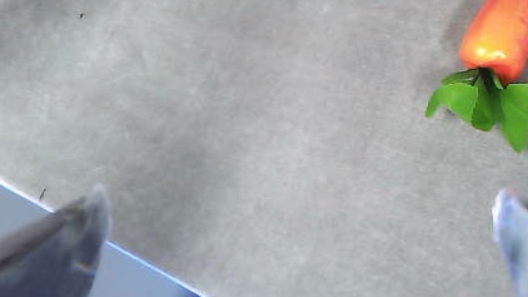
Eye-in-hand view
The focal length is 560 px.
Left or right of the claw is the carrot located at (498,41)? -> right
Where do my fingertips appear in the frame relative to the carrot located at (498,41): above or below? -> below
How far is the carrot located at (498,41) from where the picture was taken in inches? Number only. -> 13.1
